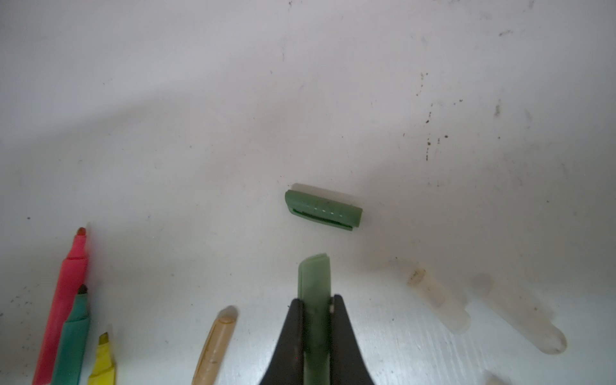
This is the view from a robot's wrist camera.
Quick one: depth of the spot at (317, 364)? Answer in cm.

Roughly 8 cm from the viewpoint.

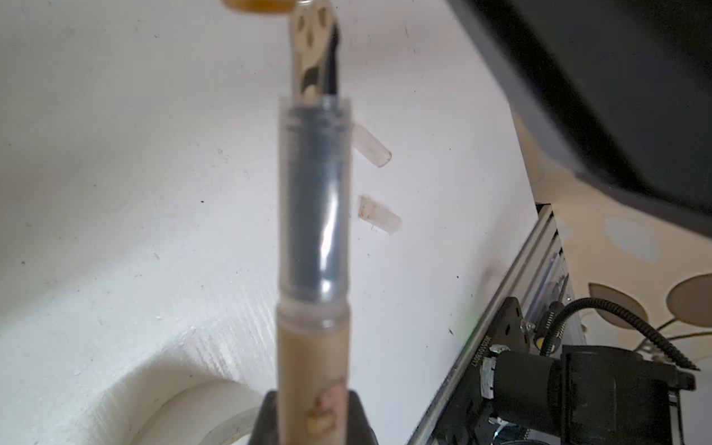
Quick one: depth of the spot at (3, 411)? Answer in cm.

Roughly 13 cm from the viewpoint.

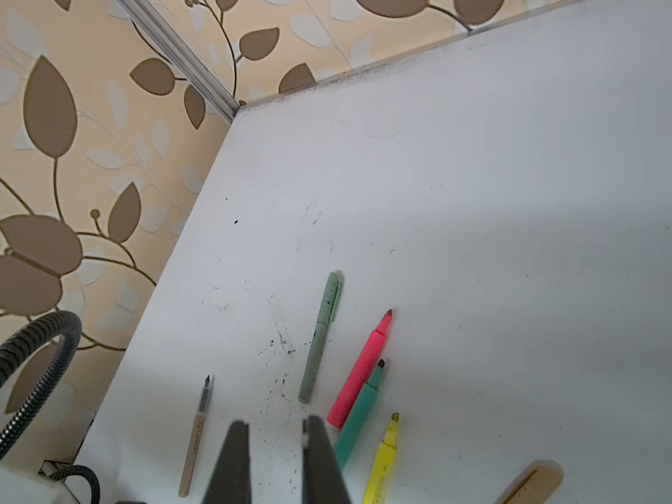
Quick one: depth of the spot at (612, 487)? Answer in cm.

Roughly 28 cm from the viewpoint.

